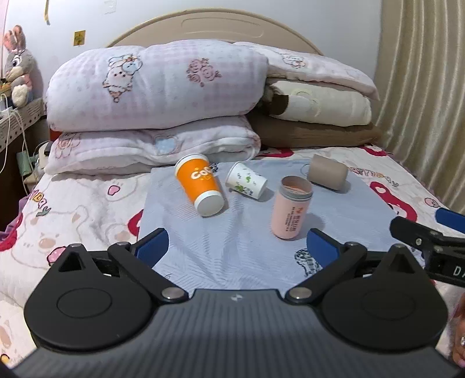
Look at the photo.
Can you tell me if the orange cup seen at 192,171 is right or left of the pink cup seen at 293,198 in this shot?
left
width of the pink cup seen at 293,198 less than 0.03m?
no
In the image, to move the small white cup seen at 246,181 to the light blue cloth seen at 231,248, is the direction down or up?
down
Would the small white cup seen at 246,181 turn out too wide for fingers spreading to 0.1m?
no
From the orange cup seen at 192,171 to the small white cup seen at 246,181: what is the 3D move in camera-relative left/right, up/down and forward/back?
right by 0.114m, down by 0.022m, forward by 0.017m
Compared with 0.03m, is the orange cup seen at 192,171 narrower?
no
